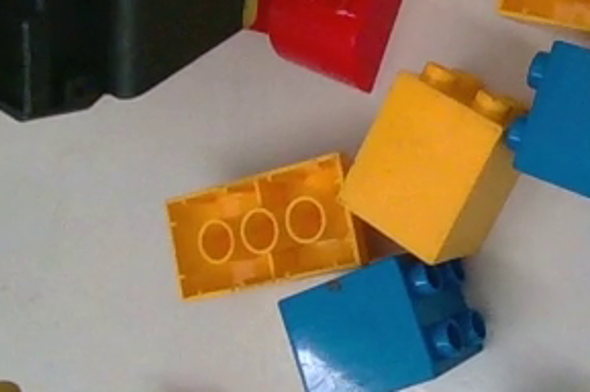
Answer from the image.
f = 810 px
Input: Looking from the bottom of the picture upward, is the blue lego at pixel (386, 327) seen later than the yellow brick at pixel (431, 178)?
Output: No
Input: If the image were flipped top to bottom before planning, on which side, left or right, would the yellow brick at pixel (431, 178) appear?
Output: Right
